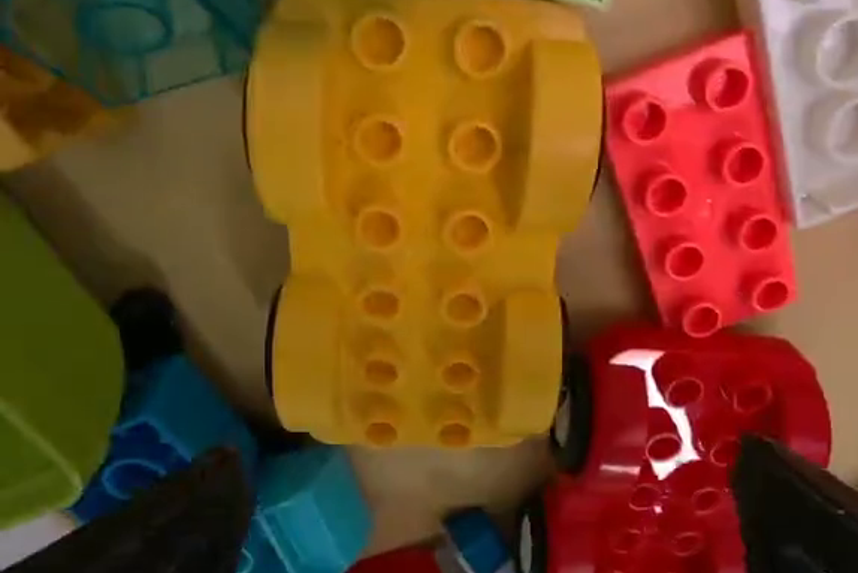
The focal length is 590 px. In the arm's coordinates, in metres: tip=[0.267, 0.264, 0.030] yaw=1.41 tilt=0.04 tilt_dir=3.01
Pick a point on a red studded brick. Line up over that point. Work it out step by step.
Red studded brick: at (701, 183)
Going straight down, the gripper lands at: (493, 381)
Gap right in the picture ≈ 0.044 m
Gap up in the picture ≈ 0.034 m
Picture right, in the arm's axes = (cos(yaw), sin(yaw)) = (cos(1.41), sin(1.41)) = (0.160, 0.987)
Picture up, in the arm's axes = (-sin(yaw), cos(yaw)) = (-0.987, 0.160)
Move = gap right × picture right + gap up × picture up = 0.044 × (0.160, 0.987) + 0.034 × (-0.987, 0.160) = (-0.027, 0.049) m
Target = tip + move = (0.267, 0.264) + (-0.027, 0.049) = (0.240, 0.313) m
Distance to move = √((-0.027)² + 0.049²) = 0.056 m
Already lined up (within 0.02 m)? 0.056 ≥ 0.02, so no
